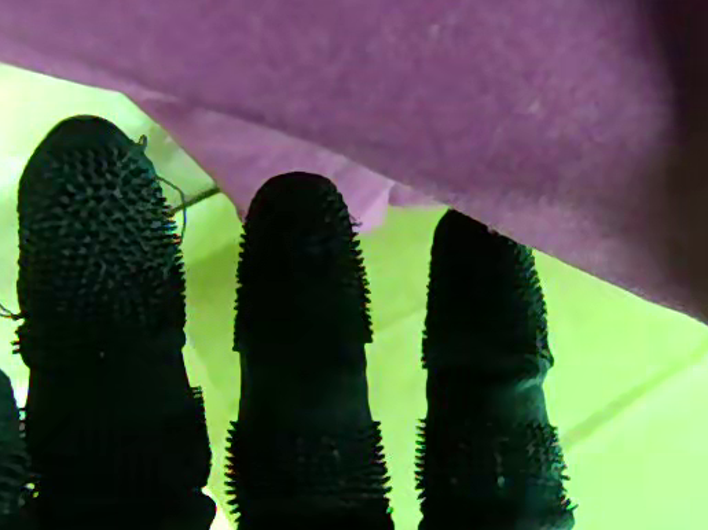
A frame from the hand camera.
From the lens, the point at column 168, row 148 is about 17 centimeters away.
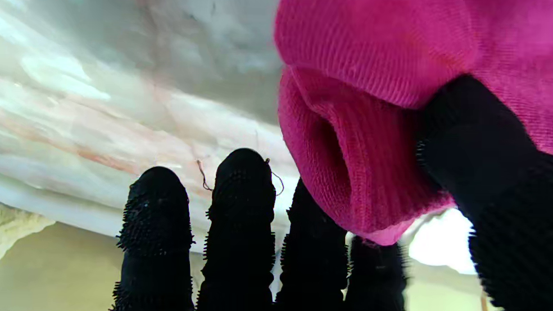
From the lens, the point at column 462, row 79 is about 7 centimeters away.
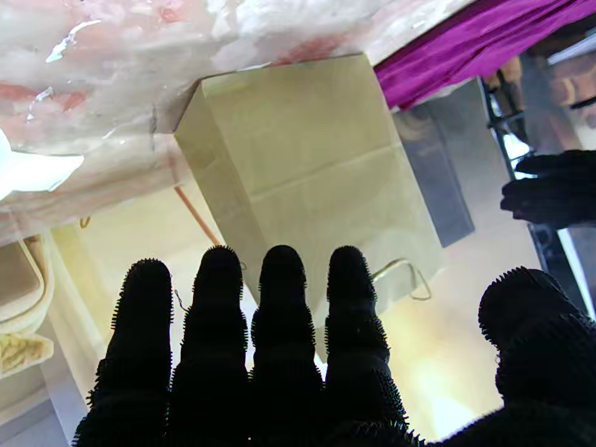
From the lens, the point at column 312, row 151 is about 33 centimeters away.
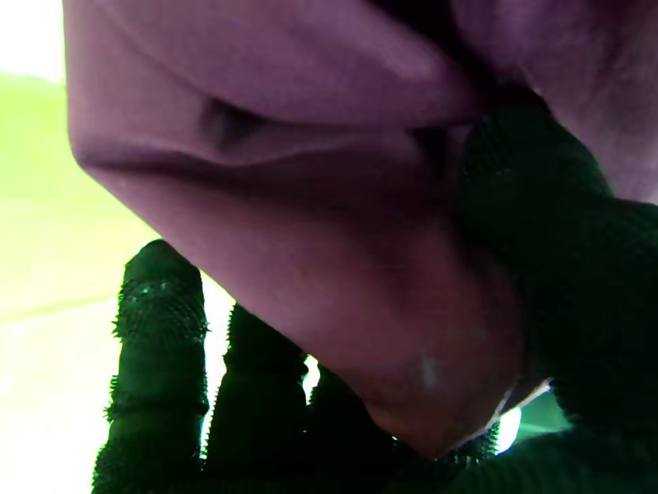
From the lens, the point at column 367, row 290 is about 8 centimeters away.
